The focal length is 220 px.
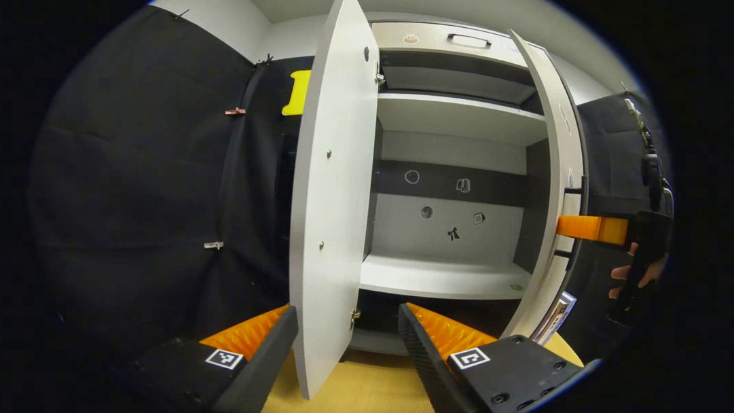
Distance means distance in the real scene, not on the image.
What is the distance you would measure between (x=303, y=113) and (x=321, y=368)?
376 millimetres

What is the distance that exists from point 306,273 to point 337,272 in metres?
0.095

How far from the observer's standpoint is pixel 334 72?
184mm

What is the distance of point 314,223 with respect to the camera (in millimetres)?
181

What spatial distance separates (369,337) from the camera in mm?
461

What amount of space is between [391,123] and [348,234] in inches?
17.43

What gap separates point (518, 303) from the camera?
0.404 metres

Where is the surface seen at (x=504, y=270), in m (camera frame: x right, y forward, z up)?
(0.411, 0.522, -0.211)

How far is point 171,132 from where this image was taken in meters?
0.513

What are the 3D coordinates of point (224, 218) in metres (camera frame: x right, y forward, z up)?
(-0.642, 0.829, -0.061)

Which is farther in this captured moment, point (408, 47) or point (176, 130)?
point (176, 130)

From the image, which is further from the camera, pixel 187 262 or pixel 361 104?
pixel 187 262

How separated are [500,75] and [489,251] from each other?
1.987ft

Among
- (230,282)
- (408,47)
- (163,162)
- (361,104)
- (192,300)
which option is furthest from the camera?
(230,282)

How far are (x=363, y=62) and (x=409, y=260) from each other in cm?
56.2

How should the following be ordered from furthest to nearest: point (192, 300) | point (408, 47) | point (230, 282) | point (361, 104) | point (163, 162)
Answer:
point (230, 282) → point (192, 300) → point (163, 162) → point (408, 47) → point (361, 104)

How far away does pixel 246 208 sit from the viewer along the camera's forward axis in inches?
35.50

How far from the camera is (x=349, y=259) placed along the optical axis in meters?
0.317

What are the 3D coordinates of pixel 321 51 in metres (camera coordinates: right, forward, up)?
(-0.041, 0.161, 0.177)

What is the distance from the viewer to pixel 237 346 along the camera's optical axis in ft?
0.249

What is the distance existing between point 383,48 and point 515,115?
35.6cm

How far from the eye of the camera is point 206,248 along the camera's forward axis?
0.731 metres
